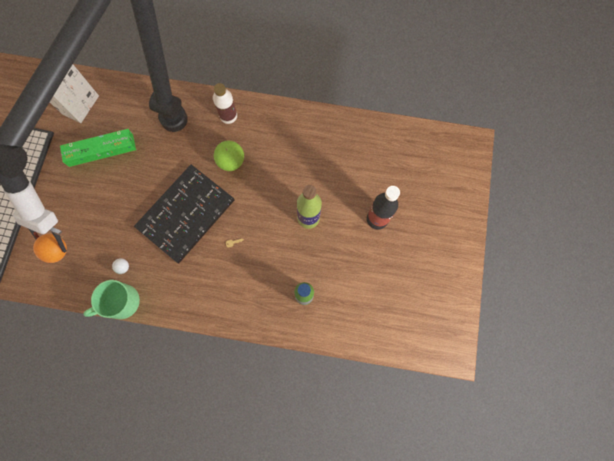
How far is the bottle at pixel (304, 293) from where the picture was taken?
110 centimeters.
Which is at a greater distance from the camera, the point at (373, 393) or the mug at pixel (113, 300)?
The point at (373, 393).
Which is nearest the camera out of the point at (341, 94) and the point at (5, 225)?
The point at (5, 225).
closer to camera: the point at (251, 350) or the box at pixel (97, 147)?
The box at pixel (97, 147).
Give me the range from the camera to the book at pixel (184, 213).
126 centimeters.
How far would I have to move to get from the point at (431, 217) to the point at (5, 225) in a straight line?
114 centimeters.
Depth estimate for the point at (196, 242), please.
125 centimeters.
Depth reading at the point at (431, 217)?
128 centimeters.
